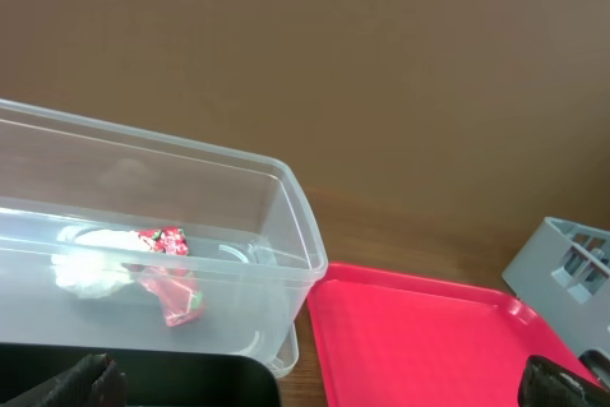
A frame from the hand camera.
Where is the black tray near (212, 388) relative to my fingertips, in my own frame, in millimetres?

70 mm left, 136 mm down and 123 mm forward to get there.

